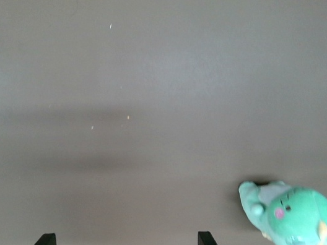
Along where the gripper points, the separation between its tips and the green plush toy seen at x=293, y=221 is 20.5 cm.
Lining my fingers up with the green plush toy seen at x=293, y=221 takes a sideways move of 25.2 cm to the right.
